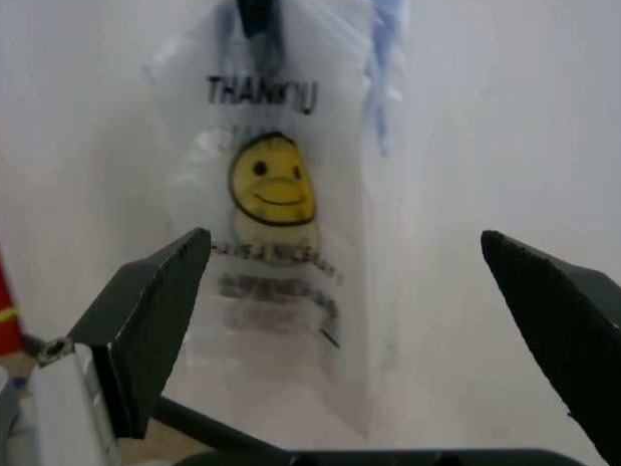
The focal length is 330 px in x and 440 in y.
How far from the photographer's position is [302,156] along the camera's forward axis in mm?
354

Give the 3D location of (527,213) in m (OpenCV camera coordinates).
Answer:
(0.215, -0.015, 0.319)

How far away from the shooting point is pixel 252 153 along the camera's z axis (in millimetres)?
393

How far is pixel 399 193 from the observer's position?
13.73 inches

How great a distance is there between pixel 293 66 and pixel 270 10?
0.046m

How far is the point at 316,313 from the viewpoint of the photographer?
416mm

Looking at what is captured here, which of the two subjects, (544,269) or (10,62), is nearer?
(544,269)

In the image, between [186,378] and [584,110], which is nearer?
[584,110]

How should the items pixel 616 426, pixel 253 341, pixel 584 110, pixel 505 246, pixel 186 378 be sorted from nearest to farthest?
pixel 616 426 < pixel 505 246 < pixel 584 110 < pixel 253 341 < pixel 186 378

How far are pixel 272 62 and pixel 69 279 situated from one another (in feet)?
1.963

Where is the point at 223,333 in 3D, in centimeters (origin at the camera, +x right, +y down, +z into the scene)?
(-12.6, 10.9, 46.9)

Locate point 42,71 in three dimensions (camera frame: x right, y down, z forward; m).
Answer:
(-0.449, -0.203, 0.540)

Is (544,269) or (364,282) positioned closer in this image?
(544,269)

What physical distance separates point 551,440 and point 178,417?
605 millimetres

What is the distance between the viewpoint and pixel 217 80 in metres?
0.375

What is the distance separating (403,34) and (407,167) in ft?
0.324

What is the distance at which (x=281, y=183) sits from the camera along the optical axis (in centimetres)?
39.9

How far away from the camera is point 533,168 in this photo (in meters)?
0.307

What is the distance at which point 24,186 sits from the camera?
2.136ft

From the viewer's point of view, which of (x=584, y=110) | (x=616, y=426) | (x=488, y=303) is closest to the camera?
(x=616, y=426)

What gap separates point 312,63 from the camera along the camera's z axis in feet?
1.008

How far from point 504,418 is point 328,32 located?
38.0 cm

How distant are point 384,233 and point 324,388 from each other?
0.191m
